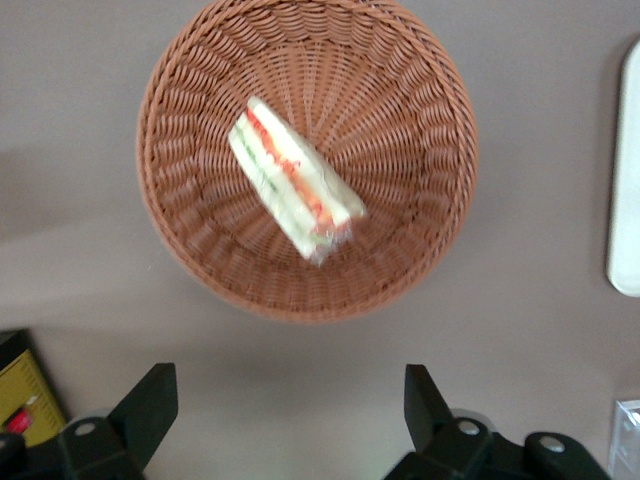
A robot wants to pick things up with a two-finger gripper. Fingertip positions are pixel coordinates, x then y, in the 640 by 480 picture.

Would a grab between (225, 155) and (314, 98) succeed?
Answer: No

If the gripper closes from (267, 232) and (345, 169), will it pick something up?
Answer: Yes

